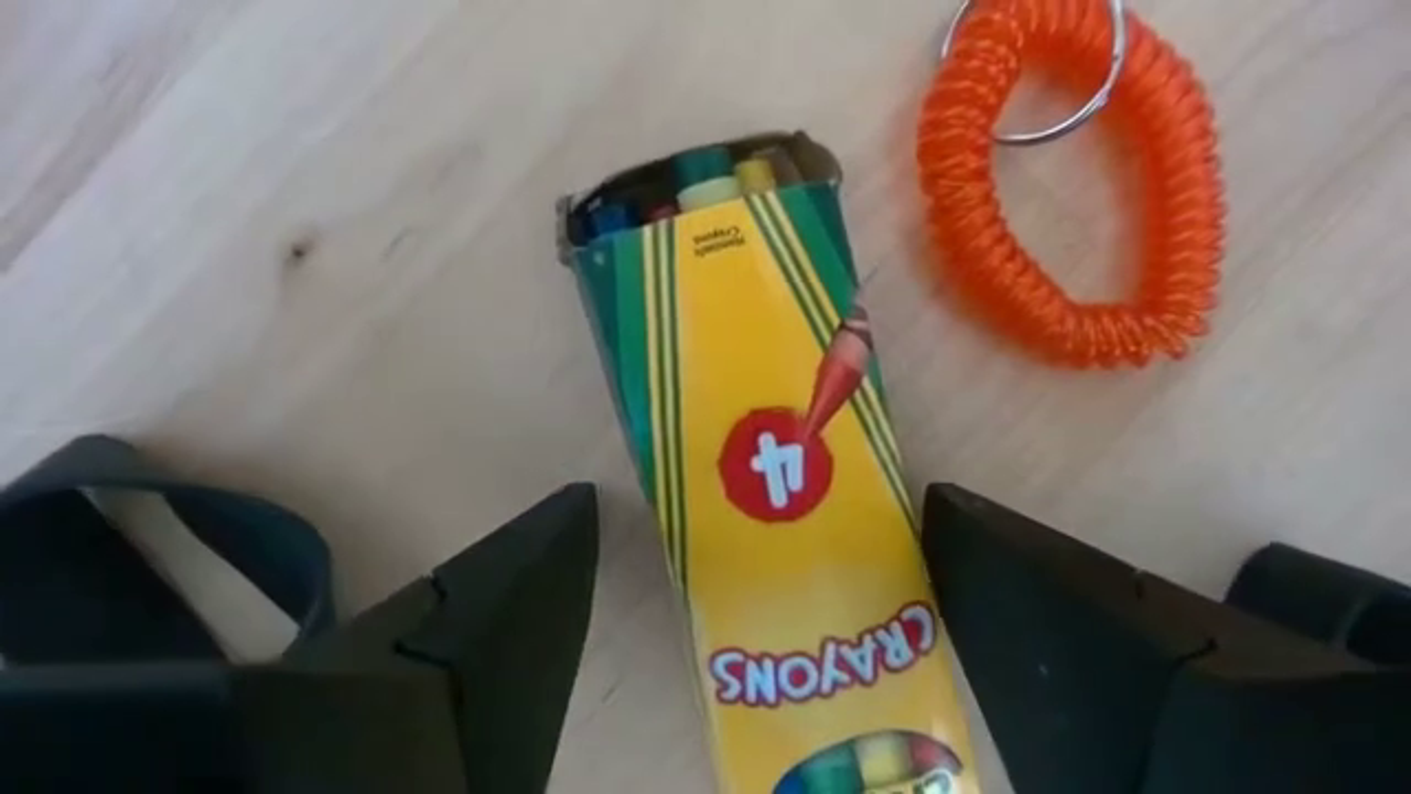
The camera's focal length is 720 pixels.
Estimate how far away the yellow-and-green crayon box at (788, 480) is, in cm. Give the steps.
Actual size: about 3.3 cm
Opposite edges: (658, 511), (899, 455)
Apparent size = sqrt((899 - 658)^2 + (511 - 455)^2) = 247 px
Depth = focal length * actual size / apparent size = 720 * 3.3 / 247 = 9.6 cm
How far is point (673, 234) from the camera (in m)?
0.09
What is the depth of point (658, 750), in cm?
11.3
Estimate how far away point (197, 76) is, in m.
0.10
